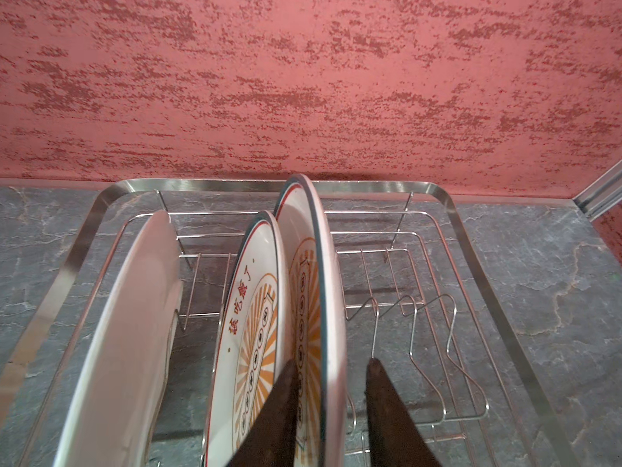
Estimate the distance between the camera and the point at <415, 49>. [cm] about 25.2 centimeters
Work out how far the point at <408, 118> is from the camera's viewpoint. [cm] about 31.4 centimeters
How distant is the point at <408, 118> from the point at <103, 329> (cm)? about 33.3 centimeters
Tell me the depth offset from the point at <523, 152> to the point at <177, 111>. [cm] about -5.0 centimeters
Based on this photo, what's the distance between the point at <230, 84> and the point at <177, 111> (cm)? about 7.4 centimeters
